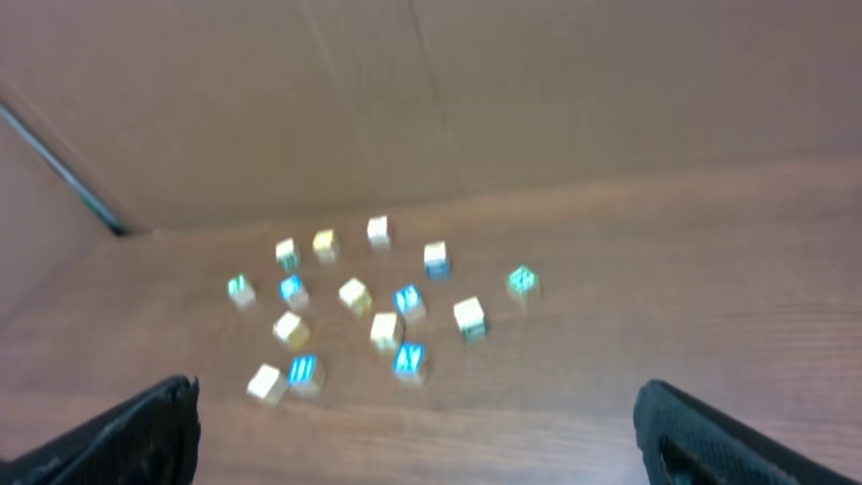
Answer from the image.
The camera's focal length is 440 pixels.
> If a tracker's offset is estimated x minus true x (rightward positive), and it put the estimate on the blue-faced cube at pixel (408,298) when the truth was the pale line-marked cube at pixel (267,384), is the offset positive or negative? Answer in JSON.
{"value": "positive"}
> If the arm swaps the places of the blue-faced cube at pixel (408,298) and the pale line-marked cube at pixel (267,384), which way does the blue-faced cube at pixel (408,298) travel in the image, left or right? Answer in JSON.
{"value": "left"}
